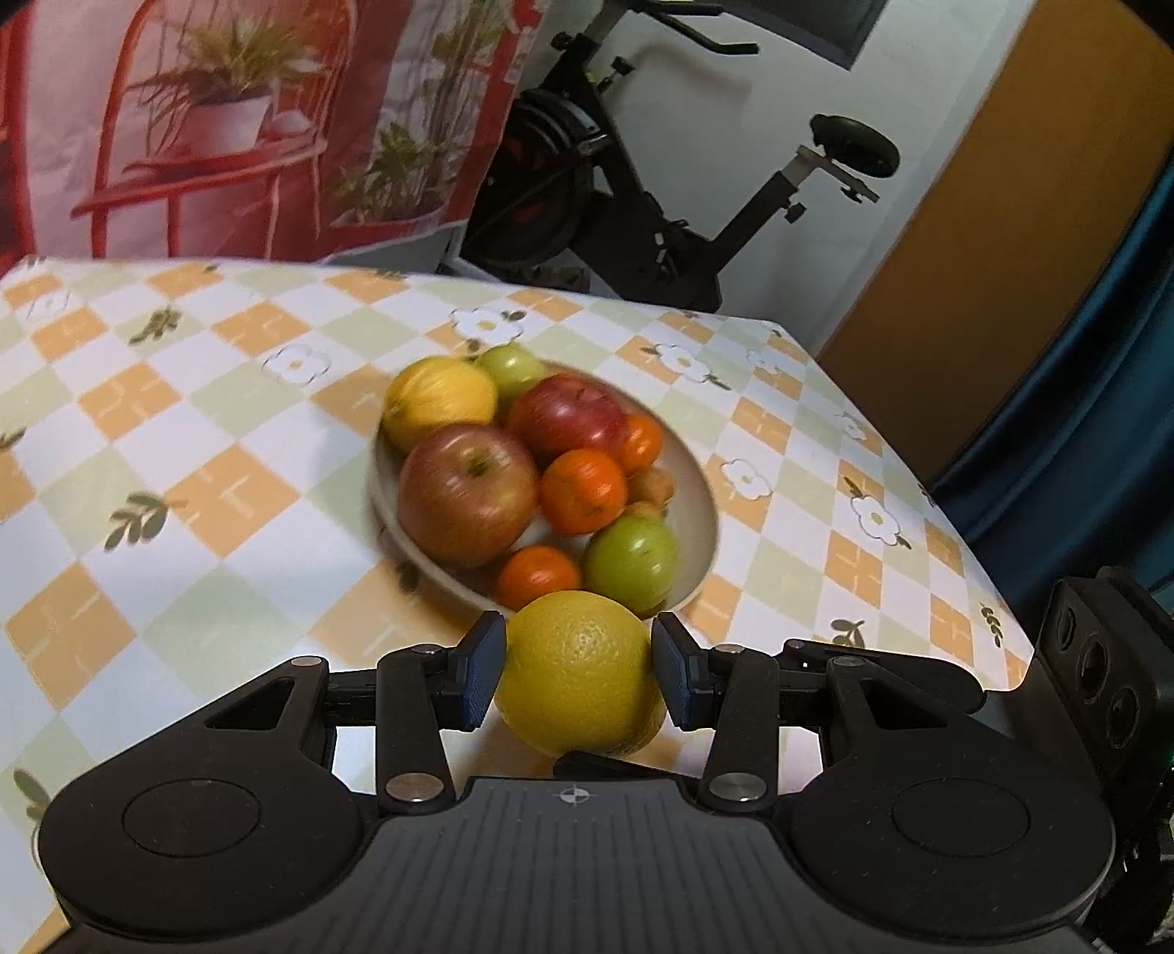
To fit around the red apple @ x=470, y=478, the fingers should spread 5.9 cm.
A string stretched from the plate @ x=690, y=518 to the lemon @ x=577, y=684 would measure 19.4 cm.
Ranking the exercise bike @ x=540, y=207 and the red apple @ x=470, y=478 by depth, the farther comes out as the exercise bike.
